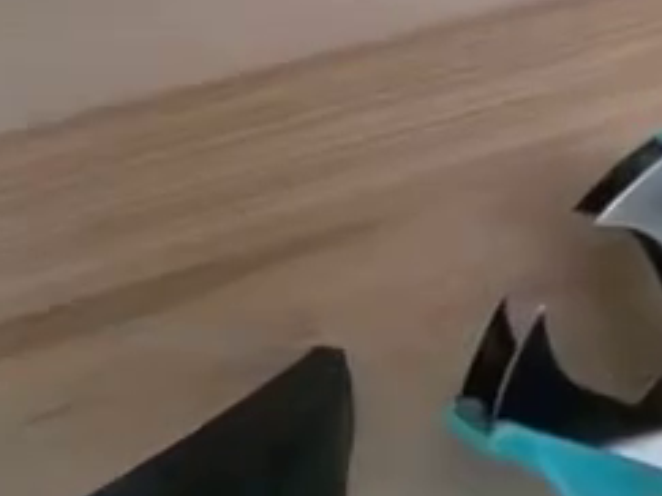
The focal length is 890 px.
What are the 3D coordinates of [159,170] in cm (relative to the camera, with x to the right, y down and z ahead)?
(-1.9, -0.9, 10.6)

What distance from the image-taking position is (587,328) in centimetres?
11.5

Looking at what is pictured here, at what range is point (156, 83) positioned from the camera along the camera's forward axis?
105 mm

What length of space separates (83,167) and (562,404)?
64 millimetres

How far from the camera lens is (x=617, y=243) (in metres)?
0.12

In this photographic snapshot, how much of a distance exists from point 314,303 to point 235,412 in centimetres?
2.4

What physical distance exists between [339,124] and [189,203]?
2.0 cm

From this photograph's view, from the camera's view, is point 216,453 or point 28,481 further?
point 28,481

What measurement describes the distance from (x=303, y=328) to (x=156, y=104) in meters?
0.03

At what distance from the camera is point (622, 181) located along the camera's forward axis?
108mm

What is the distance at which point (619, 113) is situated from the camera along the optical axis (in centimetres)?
11.4

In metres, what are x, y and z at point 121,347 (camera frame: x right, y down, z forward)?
(-0.024, 0.011, 0.106)

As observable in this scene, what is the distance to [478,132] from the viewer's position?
0.366ft

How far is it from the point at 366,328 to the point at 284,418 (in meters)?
0.03

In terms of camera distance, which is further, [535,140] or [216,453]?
[535,140]

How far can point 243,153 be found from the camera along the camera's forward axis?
0.11 meters

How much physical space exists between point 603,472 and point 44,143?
7.7cm

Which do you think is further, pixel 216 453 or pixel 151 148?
pixel 151 148

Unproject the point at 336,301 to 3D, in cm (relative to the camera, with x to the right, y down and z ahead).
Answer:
(0.1, 0.6, 11.0)

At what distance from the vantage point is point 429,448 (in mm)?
113

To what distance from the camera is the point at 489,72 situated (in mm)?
111
